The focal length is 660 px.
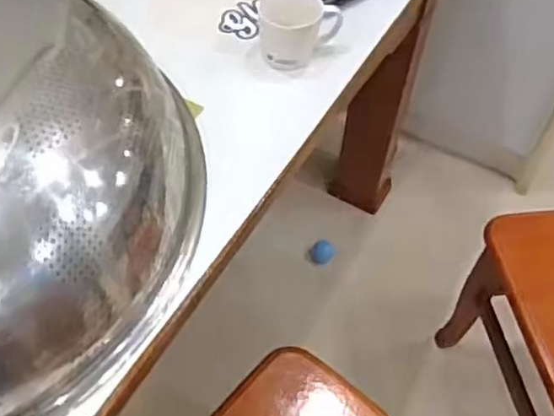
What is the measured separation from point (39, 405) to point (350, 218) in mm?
1150

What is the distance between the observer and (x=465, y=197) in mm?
1718

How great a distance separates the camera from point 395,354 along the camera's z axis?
153.0 centimetres

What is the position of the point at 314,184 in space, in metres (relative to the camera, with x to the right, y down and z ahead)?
(0.088, -0.059, 1.613)

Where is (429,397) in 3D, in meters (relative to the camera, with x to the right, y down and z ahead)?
(0.328, 0.409, 1.444)

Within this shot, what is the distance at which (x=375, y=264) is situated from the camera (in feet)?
5.401

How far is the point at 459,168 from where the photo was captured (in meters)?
1.715

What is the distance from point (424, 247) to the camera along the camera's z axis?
1672 millimetres

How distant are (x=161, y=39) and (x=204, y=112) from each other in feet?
0.394

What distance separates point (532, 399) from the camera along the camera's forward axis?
117.7 cm

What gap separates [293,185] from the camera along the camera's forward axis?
1.576 metres

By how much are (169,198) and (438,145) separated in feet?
3.696

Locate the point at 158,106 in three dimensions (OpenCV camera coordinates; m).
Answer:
(-0.133, -0.114, 0.729)

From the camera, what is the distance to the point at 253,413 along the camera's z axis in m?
0.924

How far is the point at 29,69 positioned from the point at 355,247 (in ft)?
3.483

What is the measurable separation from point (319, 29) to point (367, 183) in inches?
28.90

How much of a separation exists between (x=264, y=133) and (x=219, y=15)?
20.2 cm

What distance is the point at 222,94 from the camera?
894mm
